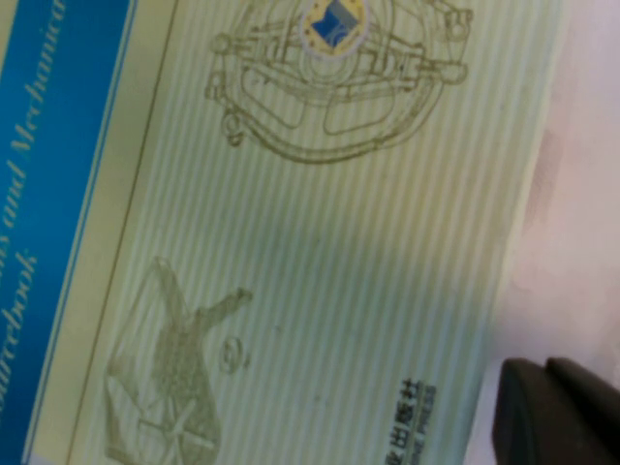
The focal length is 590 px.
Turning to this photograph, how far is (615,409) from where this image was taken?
0.093m

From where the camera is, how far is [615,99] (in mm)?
141

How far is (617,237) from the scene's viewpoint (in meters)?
0.140

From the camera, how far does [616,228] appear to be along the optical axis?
14.1cm

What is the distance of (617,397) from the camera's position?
98 mm

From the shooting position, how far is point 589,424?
0.295ft

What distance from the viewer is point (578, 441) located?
8.4 centimetres
